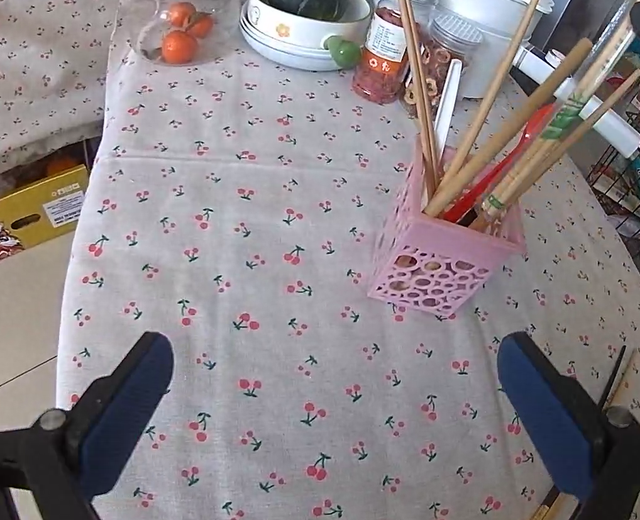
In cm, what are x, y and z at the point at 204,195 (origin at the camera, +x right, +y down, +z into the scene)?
(-9.3, -5.1, 29.8)

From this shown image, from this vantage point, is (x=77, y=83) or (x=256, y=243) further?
(x=77, y=83)

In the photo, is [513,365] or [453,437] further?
[453,437]

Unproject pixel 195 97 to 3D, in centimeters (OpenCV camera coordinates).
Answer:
(-12.8, -16.3, 35.5)

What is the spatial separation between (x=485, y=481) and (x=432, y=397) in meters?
0.077

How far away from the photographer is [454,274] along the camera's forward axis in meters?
0.243

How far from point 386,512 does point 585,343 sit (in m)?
0.243

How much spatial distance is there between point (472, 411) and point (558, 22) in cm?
66.4

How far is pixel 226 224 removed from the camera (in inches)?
11.42

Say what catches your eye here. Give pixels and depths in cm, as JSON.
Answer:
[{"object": "pink perforated utensil holder", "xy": [439, 255], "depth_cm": 22.9}, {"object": "cherry-print tablecloth", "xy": [250, 221], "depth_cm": 29.7}, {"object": "dark chopstick", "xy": [612, 380], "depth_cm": 27.7}, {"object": "green squash", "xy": [306, 14], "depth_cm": 36.9}]

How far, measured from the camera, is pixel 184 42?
0.362 m

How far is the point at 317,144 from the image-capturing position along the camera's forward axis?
0.357 m

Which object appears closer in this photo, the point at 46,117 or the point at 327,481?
the point at 327,481

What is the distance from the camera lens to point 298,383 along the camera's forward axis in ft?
0.790

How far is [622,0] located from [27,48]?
134.8 centimetres

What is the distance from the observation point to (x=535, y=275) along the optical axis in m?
0.333

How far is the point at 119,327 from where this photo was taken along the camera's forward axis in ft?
0.756

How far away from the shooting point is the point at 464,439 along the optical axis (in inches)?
9.33
